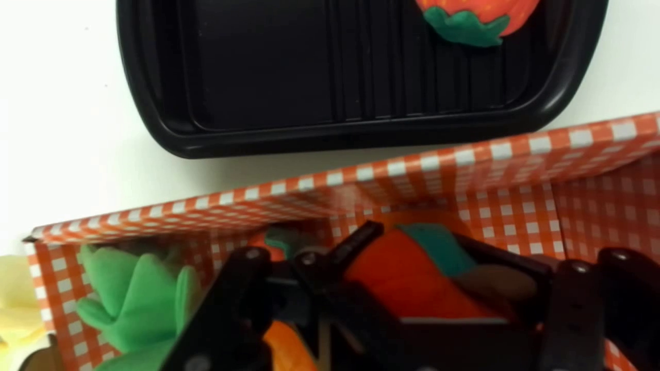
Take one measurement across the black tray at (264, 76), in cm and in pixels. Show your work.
Actual size ≈ 24.4 cm
Opposite edges: (127, 79), (581, 79)
Size in pixels = 581 - 127 = 454 px
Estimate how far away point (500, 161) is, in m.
0.115
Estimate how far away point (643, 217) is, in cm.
13.7
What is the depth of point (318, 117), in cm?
22.5
